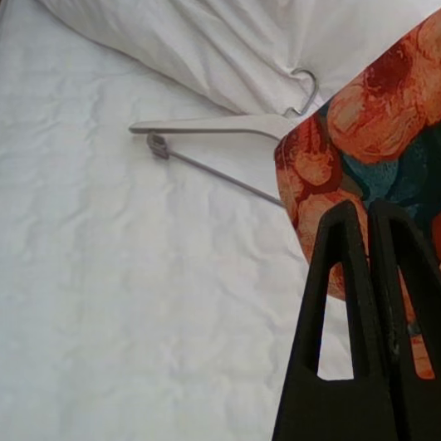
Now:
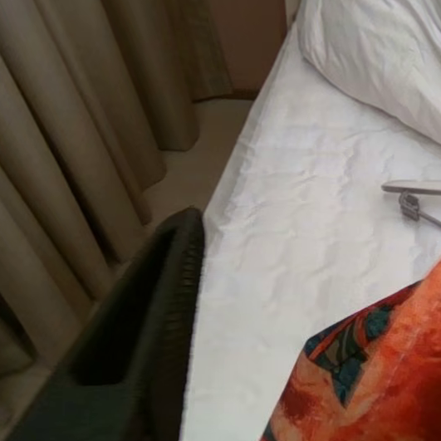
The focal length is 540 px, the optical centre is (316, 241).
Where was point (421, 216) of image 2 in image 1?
[170, 154]
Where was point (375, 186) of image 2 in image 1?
[123, 129]
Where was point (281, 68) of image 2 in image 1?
[8, 8]
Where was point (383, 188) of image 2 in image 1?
[131, 130]
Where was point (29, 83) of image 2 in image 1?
out of view
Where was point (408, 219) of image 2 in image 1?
[158, 158]
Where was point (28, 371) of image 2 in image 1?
out of view
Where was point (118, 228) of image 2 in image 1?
out of view
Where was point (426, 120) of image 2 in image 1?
[166, 61]
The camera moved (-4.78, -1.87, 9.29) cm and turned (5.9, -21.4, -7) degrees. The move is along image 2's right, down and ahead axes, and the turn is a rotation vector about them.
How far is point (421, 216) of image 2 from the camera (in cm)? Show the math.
In image 1: (170, 154)
Lens distortion: small
Corrected for the turn = (170, 154) rotated by (-5.9, 21.4, 7) degrees = (383, 208)
Shift in x = 383 - 421 = -38 px
Pixels from centre = 383 - 316 = 67 px
Depth = (focal length * move right - pixels from centre * move ahead) / shift = (540 * (-4.78) - 67 * 9.29) / (-38) = (-2581.2 - 622.43) / (-38) = -3203.63 / (-38) = 84.3 cm
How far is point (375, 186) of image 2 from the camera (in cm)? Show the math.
In image 1: (123, 129)
Lens distortion: small
Corrected for the turn = (123, 129) rotated by (-5.9, 21.4, 7) degrees = (344, 182)
Shift in x = 344 - 375 = -31 px
Pixels from centre = 344 - 316 = 28 px
Depth = (focal length * move right - pixels from centre * move ahead) / shift = (540 * (-4.78) - 28 * 9.29) / (-31) = (-2581.2 - 260.12) / (-31) = -2841.32 / (-31) = 91.7 cm
